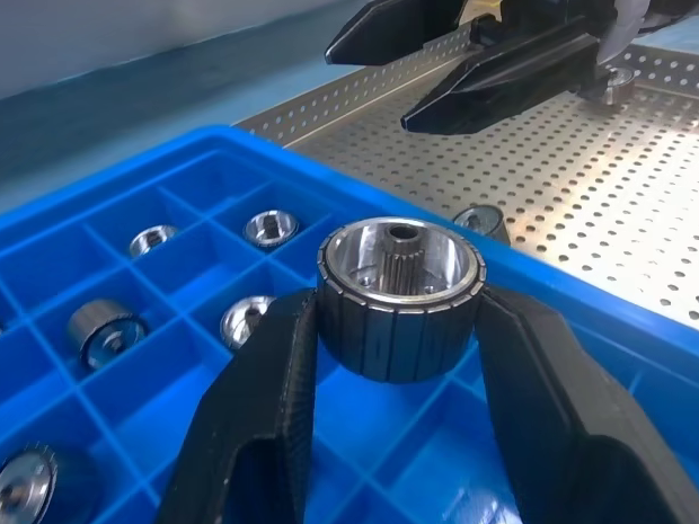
(1) I want to know how far the spot at pixel (671,179) is from the camera. Tell me briefly.
Solution: Around 0.344 m.
(2) Can you tell how far the spot at pixel (109,181) is from the camera? Tell me briefly.
Solution: 0.263 m from the camera.
(3) Let me know the depth of the spot at pixel (547,401). Tell me briefly.
Solution: 0.065 m or so.
(4) how far away is the spot at pixel (79,328) from the spot at pixel (67,493)
Tell me briefly.
Solution: The distance is about 0.077 m.
